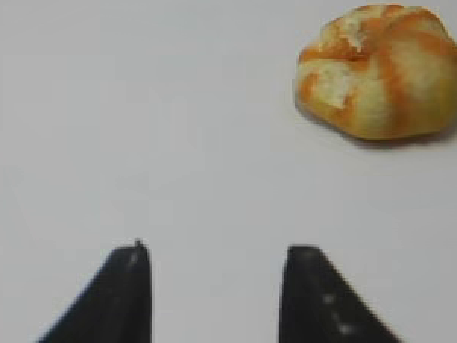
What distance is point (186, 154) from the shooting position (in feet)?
1.361

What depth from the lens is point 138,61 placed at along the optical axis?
465 millimetres

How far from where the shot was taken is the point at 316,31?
48.0 centimetres

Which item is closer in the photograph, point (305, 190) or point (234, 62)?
point (305, 190)

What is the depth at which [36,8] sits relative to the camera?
49.8 cm

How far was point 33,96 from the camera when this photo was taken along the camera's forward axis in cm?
44.5

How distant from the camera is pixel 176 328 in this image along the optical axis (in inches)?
13.85

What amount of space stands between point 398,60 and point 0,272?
23.1 cm

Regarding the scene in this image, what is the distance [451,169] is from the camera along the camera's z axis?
40.8 centimetres

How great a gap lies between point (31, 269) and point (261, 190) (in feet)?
0.408

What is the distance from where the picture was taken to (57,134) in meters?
0.426

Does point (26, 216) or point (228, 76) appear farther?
point (228, 76)

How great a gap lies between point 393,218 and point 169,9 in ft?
0.695

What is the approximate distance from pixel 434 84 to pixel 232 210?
12.5 centimetres

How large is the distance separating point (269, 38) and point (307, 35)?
25 mm

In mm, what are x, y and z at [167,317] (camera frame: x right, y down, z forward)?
(-28, 68, 354)

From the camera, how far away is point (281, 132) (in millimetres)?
425

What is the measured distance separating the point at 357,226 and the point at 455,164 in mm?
70

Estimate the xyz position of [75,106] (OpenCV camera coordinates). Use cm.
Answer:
(-9.1, -3.8, 44.0)

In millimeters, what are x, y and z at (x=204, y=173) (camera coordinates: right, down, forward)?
(-13, 1, 406)

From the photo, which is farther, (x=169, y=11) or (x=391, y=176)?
(x=169, y=11)
